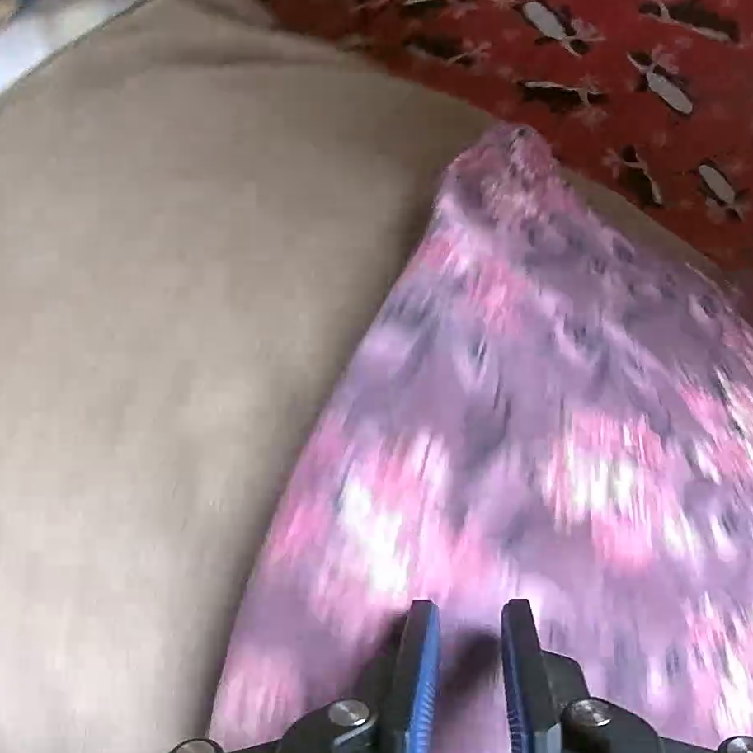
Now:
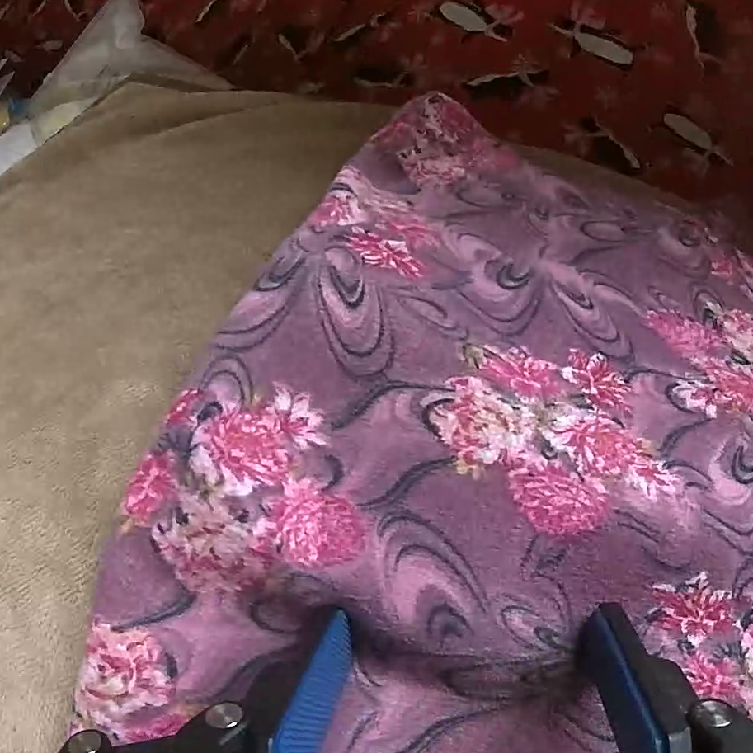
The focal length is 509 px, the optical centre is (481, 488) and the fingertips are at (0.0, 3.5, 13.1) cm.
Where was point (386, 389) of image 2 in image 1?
[503, 441]
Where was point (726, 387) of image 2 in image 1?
[726, 454]
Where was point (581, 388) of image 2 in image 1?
[635, 450]
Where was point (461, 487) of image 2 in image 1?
[558, 533]
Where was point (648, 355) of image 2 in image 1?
[678, 422]
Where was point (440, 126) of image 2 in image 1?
[523, 162]
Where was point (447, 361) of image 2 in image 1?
[549, 422]
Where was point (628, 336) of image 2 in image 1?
[666, 405]
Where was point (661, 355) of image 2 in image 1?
[686, 423]
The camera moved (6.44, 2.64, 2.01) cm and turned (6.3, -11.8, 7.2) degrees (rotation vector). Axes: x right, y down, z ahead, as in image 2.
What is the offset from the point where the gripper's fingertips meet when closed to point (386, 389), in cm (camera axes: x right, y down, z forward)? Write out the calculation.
In image 1: (503, 441)
Lens distortion: small
With the camera's turn undone = (503, 441) rotated by (-6.3, 11.8, -7.2) degrees = (607, 487)
Shift in x = 607 - 386 = 221 px
Pixels from centre = 607 - 481 = 126 px
Depth = (focal length × move right - pixels from centre × move ahead) / shift = (509 × 6.44 - 126 × 2.01) / 221 = (3277.96 - 253.26) / 221 = 3024.7 / 221 = 13.7 cm
Right of the camera = (x - centre x) × depth / focal length = (386 - 481) × 13.7 / 509 = -2.6 cm
Down from the camera = (y - centre y) × depth / focal length = (389 - 488) × 13.7 / 509 = -2.7 cm
Offset = (right, down, depth) - fingertips = (-2.6, -2.7, 13.7) - (0.0, 3.5, 13.1) = (-2.6, -6.2, 0.6) cm
Would closing now pinch that exact spot? no
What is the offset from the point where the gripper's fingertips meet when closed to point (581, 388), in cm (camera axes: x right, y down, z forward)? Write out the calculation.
In image 1: (635, 450)
Lens distortion: small
With the camera's turn undone = (635, 450) rotated by (-6.3, 11.8, -7.2) degrees = (755, 478)
Shift in x = 755 - 581 = 174 px
Pixels from centre = 755 - 481 = 274 px
Depth = (focal length × move right - pixels from centre × move ahead) / shift = (509 × 6.44 - 274 × 2.01) / 174 = (3277.96 - 550.74) / 174 = 2727.22 / 174 = 15.7 cm
Right of the camera ≈ 3.2 cm
Down from the camera ≈ -3.2 cm
Offset = (right, down, depth) - fingertips = (3.2, -3.2, 15.7) - (0.0, 3.5, 13.1) = (3.2, -6.7, 2.6) cm
Would closing now pinch that exact spot? no
